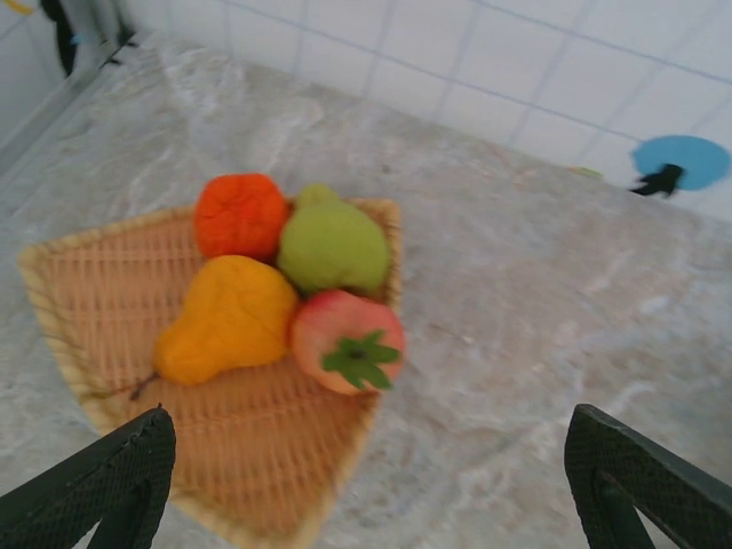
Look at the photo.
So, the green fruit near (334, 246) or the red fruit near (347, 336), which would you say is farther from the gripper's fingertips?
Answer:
the green fruit
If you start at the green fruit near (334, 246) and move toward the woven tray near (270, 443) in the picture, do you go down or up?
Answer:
down
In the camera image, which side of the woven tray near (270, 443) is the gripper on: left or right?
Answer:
right
